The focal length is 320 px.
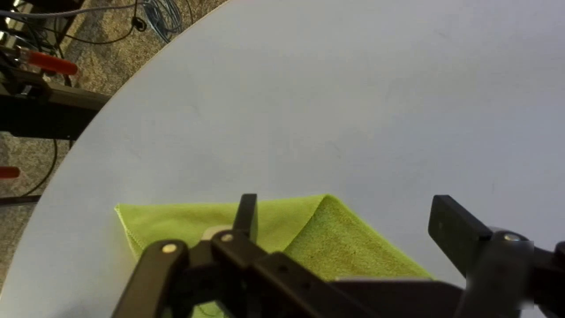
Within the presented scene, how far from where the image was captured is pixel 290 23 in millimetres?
306

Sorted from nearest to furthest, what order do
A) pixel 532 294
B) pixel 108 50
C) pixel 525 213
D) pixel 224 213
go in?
pixel 532 294 < pixel 525 213 < pixel 224 213 < pixel 108 50

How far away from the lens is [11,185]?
156.4 cm

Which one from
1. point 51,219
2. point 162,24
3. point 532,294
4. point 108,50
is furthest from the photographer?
point 108,50

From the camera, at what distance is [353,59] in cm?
28.8

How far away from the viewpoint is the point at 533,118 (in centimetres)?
24.7

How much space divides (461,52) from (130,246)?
0.37m

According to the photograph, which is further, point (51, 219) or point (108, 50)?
point (108, 50)

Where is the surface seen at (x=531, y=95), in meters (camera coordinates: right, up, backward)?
(0.189, 0.050, -0.247)

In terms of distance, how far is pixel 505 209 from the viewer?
0.25 m

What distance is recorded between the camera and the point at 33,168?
4.967 feet

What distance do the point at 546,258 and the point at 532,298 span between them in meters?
0.01

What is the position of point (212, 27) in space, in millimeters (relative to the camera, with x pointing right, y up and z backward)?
(-74, 137, -333)

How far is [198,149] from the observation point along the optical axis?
1.122 ft

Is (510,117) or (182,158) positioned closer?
(510,117)

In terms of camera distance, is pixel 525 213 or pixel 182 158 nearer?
pixel 525 213

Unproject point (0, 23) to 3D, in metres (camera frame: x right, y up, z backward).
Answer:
(-1.101, 0.534, -1.259)

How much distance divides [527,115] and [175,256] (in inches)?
10.72

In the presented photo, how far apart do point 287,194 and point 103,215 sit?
0.24m

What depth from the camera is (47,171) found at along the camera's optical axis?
1.48 m

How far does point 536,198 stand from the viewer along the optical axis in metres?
0.25

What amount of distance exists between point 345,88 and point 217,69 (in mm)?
134

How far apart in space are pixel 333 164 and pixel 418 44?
12.3 centimetres
